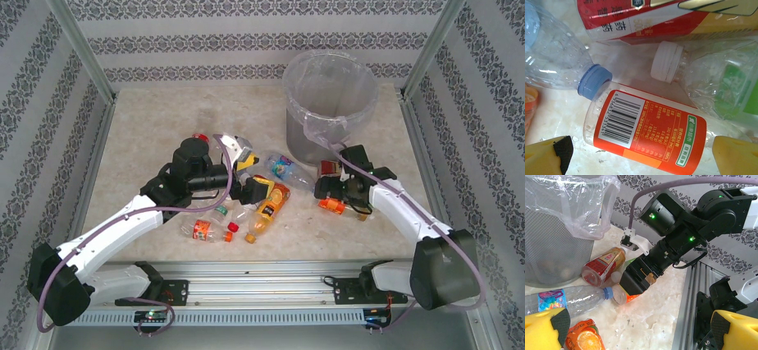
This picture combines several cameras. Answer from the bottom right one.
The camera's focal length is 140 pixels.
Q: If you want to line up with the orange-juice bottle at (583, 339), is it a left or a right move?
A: left
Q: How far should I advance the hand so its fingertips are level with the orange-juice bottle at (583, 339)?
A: 10 cm
